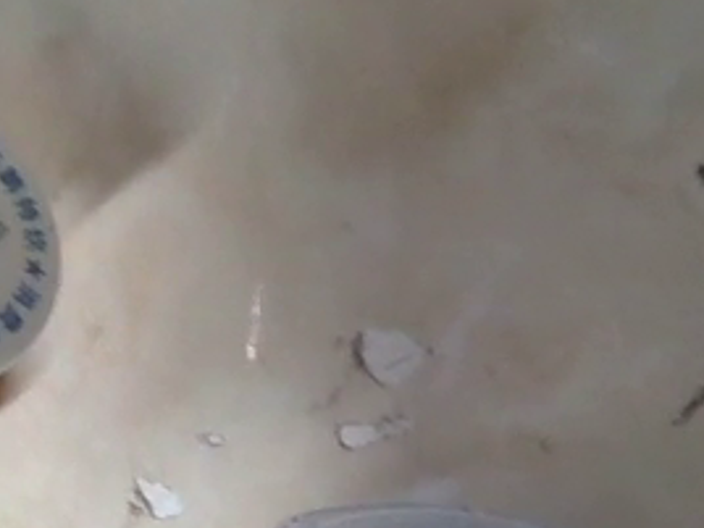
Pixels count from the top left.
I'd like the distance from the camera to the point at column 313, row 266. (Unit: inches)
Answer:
Roughly 4.4 in.
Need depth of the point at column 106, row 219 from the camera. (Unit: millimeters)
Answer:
Close to 129 mm.
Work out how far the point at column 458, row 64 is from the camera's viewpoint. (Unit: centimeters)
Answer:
Roughly 9.5 cm.
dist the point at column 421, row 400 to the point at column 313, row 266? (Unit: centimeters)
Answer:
About 1.8 cm.
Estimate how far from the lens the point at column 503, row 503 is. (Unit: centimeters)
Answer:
The depth is 10.3 cm.
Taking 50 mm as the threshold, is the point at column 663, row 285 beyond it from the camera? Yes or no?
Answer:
Yes.
